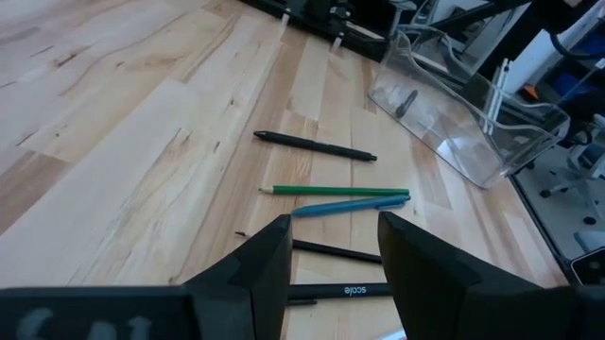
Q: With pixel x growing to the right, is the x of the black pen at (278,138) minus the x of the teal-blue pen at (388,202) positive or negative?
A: negative
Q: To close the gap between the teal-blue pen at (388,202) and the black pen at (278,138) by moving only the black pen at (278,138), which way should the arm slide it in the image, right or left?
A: right
